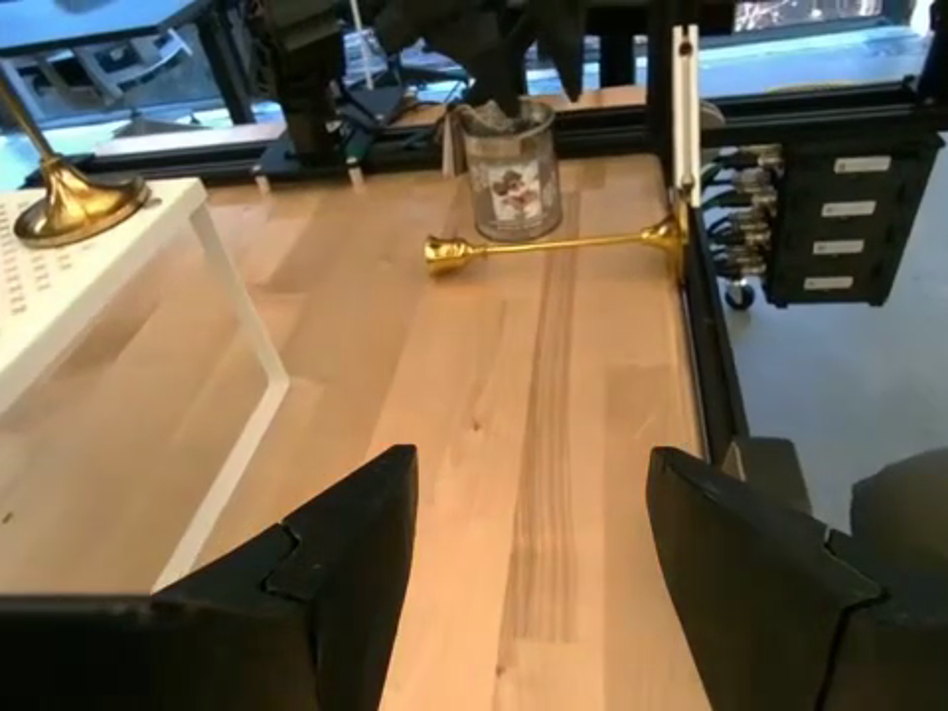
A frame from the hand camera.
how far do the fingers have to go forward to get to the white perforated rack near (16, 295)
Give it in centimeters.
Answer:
17.4 cm
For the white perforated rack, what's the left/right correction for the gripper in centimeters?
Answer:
Left: 21.1 cm
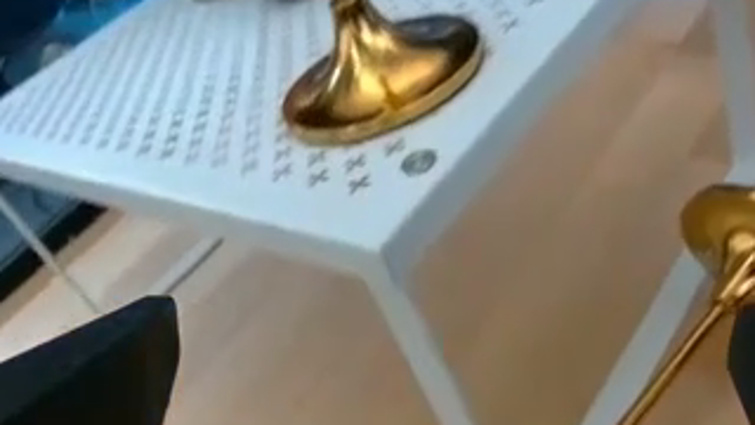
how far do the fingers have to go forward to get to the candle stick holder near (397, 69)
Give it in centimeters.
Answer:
13.0 cm
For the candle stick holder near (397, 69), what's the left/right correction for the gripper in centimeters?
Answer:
Left: 0.5 cm
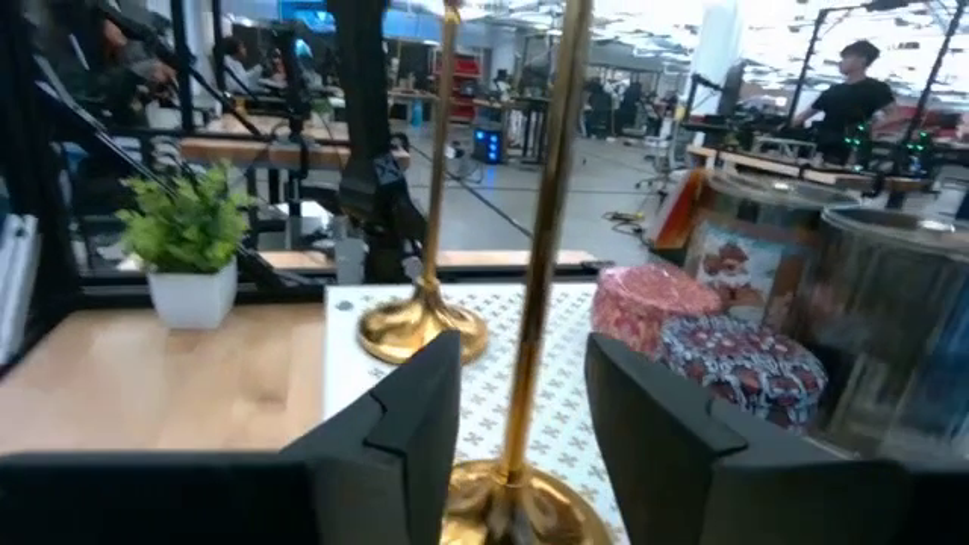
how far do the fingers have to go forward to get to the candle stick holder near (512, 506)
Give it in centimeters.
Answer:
0.6 cm
